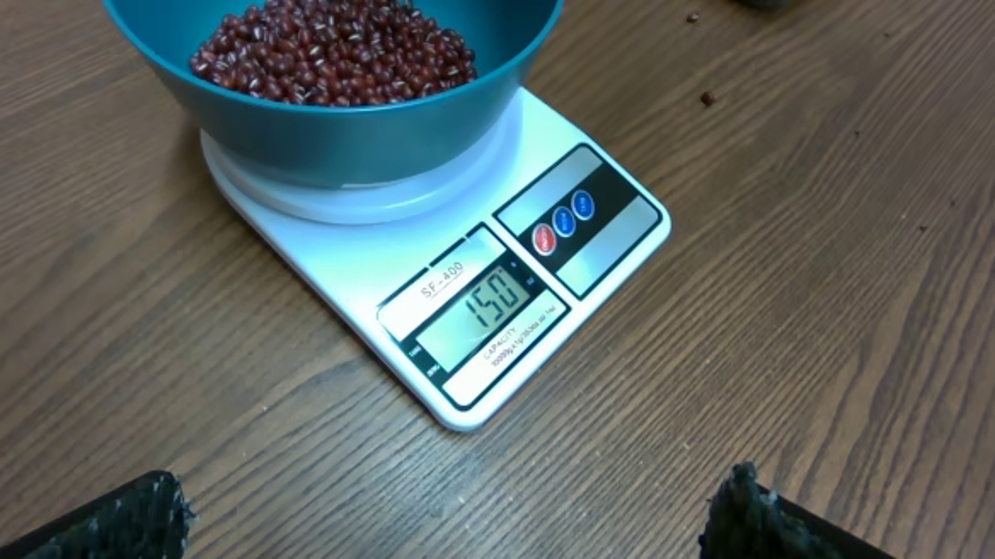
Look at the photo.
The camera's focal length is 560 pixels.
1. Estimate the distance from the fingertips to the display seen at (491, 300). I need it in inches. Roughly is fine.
About 6 inches straight-line.
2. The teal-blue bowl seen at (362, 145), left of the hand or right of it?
Hmm, left.
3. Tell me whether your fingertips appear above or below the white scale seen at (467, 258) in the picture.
The fingertips appear below the white scale seen at (467, 258) in the picture.
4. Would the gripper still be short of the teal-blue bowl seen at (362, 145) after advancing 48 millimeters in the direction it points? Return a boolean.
true
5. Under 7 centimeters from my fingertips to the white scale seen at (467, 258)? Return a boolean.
false
